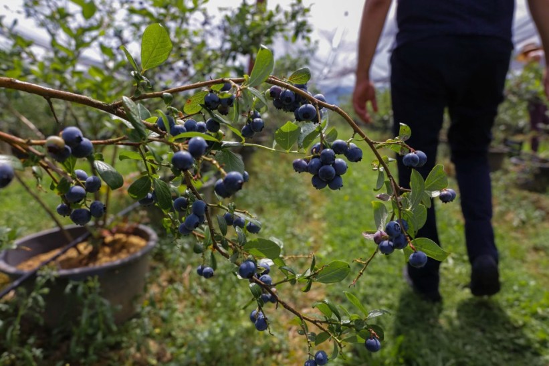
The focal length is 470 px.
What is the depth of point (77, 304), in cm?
175.8
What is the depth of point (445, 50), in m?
1.694
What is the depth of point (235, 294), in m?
1.997
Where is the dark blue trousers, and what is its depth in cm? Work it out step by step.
Location: (469, 128)
Endpoints: (436, 288), (449, 35)
Apparent size = √((449 - 436)² + (288 - 35)²) = 253 px
Actual size ≈ 95.7 cm
Depth = focal length × actual size / apparent size = 470 × 95.7 / 253 = 177.8 cm
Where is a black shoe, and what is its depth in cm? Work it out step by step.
Location: (485, 276)
Endpoints: (484, 295), (485, 255)
Apparent size = √((485 - 484)² + (295 - 255)²) = 40 px
Actual size ≈ 14.9 cm
Depth = focal length × actual size / apparent size = 470 × 14.9 / 40 = 175.1 cm
